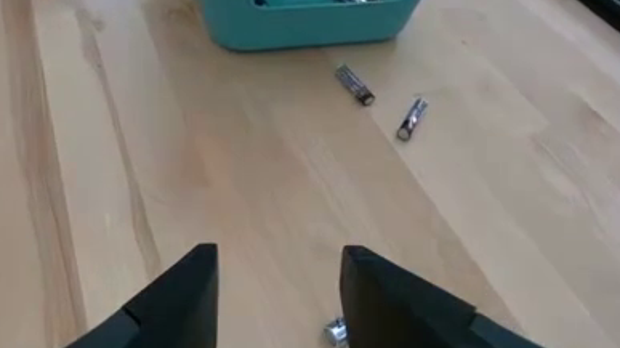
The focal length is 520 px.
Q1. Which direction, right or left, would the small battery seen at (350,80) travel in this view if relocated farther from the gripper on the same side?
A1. right

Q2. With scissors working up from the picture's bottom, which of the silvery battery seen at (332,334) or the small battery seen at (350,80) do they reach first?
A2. the silvery battery

